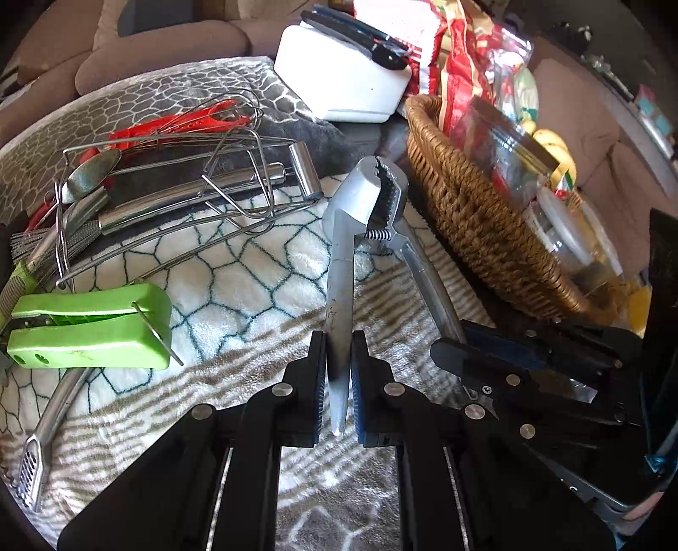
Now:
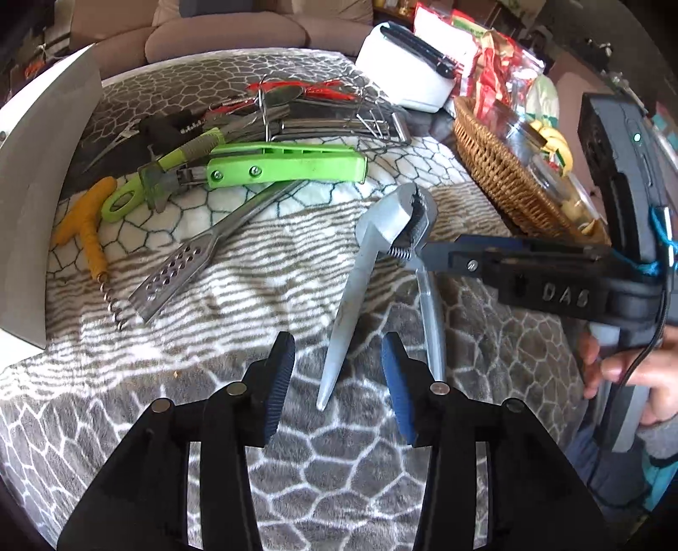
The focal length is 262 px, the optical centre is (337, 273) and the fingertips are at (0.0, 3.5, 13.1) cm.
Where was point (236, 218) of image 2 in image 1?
[54, 413]
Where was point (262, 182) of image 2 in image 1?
[56, 367]
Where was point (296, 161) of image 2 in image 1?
[66, 350]
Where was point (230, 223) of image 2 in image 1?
[50, 421]
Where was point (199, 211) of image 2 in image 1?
[28, 393]
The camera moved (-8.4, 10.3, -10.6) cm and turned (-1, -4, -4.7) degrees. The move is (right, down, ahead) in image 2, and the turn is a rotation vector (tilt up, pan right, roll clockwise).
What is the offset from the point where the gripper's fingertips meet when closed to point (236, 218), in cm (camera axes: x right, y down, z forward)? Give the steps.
Match in image 1: (54, 413)
Lens distortion: too large to triangulate
Depth ≈ 17.0 cm
Right of the camera ≈ -7.0 cm
Down from the camera ≈ -3.8 cm
From the fingertips = (right, down, depth) - fingertips = (-7.0, -3.8, 17.0) - (0.0, 3.5, 13.1) = (-7.0, -7.3, 3.9) cm
Is that point where the fingertips would close? no
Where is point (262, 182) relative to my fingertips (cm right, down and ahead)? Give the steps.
Match in image 1: (56, 367)
Lens distortion: too large to triangulate
Depth ≈ 18.1 cm
Right of the camera ≈ -5.6 cm
Down from the camera ≈ -6.8 cm
From the fingertips = (right, down, depth) - fingertips = (-5.6, -6.8, 18.1) - (0.0, 3.5, 13.1) = (-5.6, -10.3, 5.0) cm
Is that point where the fingertips would close? no
